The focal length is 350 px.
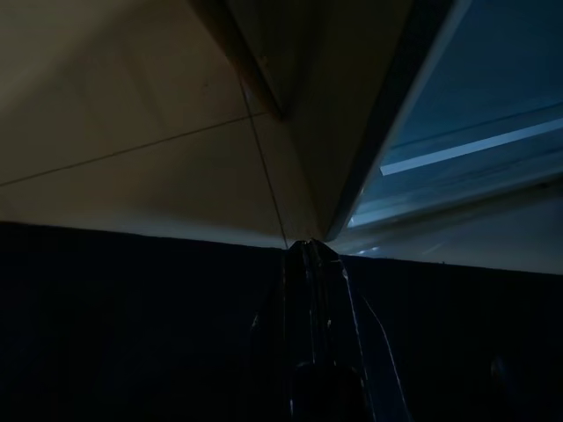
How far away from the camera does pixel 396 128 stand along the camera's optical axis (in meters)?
0.25

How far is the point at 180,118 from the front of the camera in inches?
30.55

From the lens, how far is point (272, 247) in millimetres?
670

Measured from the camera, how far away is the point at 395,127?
0.24 metres

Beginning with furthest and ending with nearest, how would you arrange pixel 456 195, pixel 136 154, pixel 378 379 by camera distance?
pixel 136 154, pixel 456 195, pixel 378 379

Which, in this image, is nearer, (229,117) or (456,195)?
(456,195)

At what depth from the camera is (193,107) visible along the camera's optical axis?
779 mm

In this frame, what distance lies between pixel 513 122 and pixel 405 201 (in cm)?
19.7

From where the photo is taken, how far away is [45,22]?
85.3cm

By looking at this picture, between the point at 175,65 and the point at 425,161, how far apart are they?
0.64 meters

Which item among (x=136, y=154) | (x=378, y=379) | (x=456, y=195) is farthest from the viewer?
(x=136, y=154)

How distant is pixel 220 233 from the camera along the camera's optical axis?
691 millimetres

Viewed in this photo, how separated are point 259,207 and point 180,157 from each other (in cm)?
21.1

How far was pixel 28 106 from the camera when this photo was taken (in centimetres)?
80.5

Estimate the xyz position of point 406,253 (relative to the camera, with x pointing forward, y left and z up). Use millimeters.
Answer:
(642, -229, -77)

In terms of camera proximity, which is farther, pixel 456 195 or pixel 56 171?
pixel 56 171

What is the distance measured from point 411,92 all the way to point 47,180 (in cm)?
81.6

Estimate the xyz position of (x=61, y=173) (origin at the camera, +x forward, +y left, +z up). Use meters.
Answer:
(0.770, 0.483, 0.083)

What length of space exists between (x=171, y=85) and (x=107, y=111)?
0.15 m

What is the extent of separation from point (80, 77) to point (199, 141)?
334mm

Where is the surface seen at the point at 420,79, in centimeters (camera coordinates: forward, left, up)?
(19.5, -7.7, 7.3)

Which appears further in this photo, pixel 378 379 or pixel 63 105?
pixel 63 105

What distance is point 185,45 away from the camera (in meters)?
0.82
